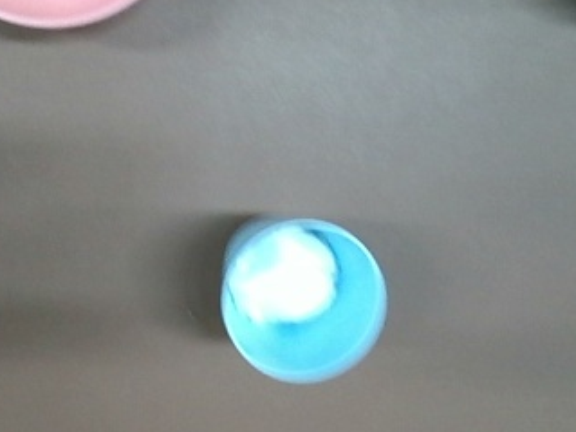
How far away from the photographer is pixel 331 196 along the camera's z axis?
0.40 m

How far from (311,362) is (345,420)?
0.10 meters

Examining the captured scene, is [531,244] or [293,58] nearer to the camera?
[293,58]

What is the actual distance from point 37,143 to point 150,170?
2.44 inches

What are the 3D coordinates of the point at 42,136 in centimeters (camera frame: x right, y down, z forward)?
(-13.1, -4.2, 36.6)

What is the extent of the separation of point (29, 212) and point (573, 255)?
31.9 centimetres

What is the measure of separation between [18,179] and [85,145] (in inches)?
1.60

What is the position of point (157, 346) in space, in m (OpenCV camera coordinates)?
(-0.076, 0.076, 0.397)

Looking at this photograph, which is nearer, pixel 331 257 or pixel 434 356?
pixel 331 257

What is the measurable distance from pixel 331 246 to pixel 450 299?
0.10 m

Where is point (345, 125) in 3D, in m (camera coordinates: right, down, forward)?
(0.031, -0.049, 0.398)

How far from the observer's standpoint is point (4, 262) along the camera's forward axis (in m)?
0.37

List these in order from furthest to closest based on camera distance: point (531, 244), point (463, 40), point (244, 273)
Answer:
point (531, 244) > point (463, 40) > point (244, 273)

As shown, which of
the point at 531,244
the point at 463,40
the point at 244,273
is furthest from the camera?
the point at 531,244

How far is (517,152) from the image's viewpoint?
420 millimetres

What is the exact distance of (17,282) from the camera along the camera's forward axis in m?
0.38

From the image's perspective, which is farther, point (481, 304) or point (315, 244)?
point (481, 304)

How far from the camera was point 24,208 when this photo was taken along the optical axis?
1.213 ft

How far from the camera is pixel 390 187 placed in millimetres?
409

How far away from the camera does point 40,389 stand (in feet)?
1.27

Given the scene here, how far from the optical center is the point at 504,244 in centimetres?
42.8

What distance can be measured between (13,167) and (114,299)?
9.1cm

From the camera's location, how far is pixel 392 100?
1.316 feet
